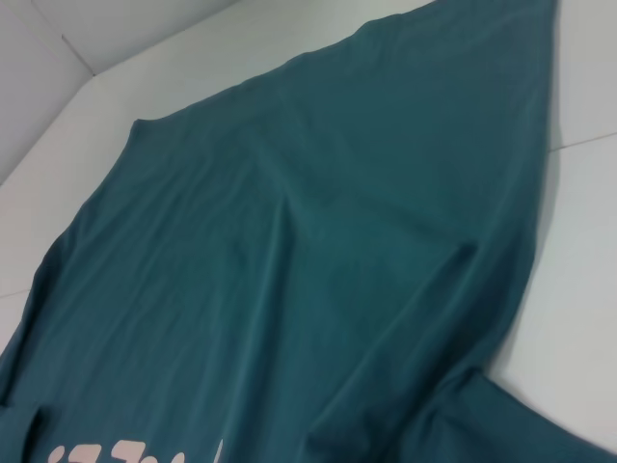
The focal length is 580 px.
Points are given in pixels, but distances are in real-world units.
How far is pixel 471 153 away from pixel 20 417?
0.376 meters

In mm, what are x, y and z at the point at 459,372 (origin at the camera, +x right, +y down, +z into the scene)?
(68, 64, 274)

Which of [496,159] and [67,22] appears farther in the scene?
[67,22]

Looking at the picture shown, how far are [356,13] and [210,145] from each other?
0.748 ft

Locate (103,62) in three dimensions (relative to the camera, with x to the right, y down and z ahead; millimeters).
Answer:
(-405, -332, 1135)

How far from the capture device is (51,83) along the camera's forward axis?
109.4cm

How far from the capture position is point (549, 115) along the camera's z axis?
1.241 ft

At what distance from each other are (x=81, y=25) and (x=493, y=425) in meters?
1.077

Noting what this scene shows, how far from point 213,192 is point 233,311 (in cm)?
17.3

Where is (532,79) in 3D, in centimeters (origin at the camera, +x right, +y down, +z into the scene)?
(15.2, -10.8, 41.0)

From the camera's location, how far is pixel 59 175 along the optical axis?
84.1 centimetres

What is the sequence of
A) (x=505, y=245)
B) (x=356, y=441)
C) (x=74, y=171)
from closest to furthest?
(x=356, y=441), (x=505, y=245), (x=74, y=171)

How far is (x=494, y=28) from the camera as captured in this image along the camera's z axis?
483 mm

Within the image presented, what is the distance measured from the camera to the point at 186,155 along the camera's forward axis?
635mm

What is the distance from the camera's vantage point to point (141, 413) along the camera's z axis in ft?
1.242

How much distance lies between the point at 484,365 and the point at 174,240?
321 millimetres

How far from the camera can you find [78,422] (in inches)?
16.04

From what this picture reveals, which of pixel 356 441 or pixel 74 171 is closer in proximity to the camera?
pixel 356 441

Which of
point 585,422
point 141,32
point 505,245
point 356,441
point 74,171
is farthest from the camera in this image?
point 141,32

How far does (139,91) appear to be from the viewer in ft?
3.046

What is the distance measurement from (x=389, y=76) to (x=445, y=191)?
0.606 feet

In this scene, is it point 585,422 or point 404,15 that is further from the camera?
point 404,15

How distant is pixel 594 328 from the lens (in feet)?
0.864
